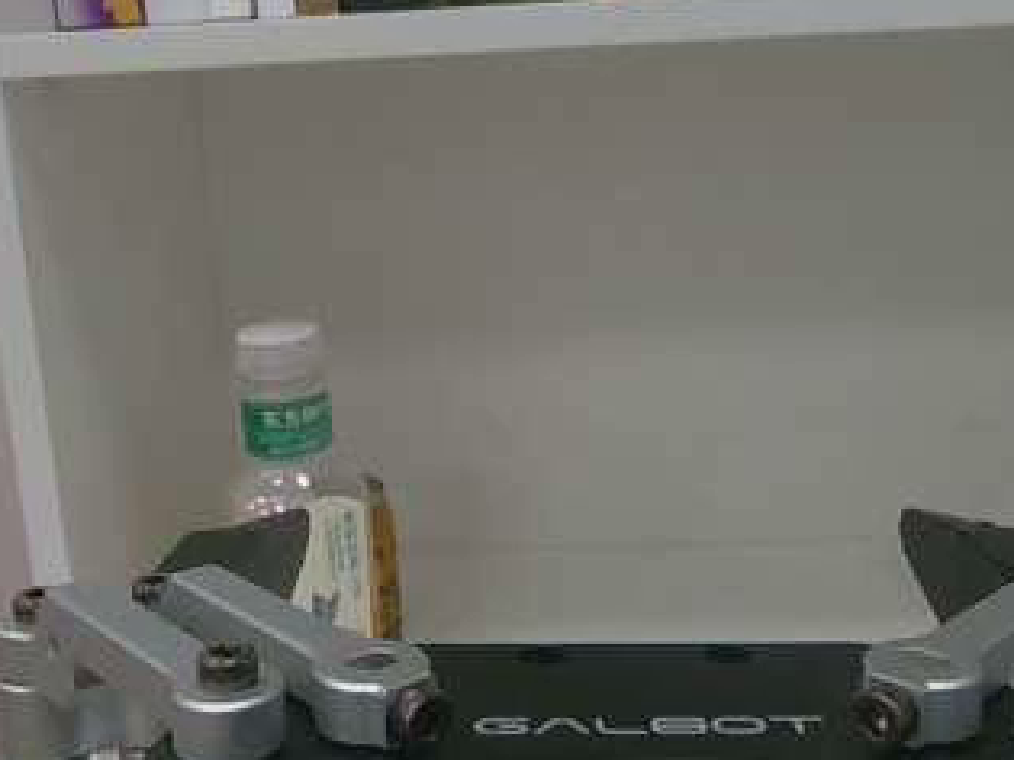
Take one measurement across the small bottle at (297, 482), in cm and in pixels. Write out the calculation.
Actual span ≈ 6.1 cm
Opposite edges: (234, 488), (365, 476)
Span in pixels = √((365 - 234)² + (488 - 476)²) = 132 px
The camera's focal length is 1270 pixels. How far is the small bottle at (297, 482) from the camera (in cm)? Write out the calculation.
Distance from the camera = focal length · actual span / span in pixels = 1270 · 6.1 / 132 = 58.7 cm
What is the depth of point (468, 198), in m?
0.77
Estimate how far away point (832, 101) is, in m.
0.75
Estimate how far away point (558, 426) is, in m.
0.80
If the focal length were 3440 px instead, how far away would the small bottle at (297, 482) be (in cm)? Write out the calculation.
Distance from the camera = focal length · actual span / span in pixels = 3440 · 6.1 / 132 = 159.0 cm
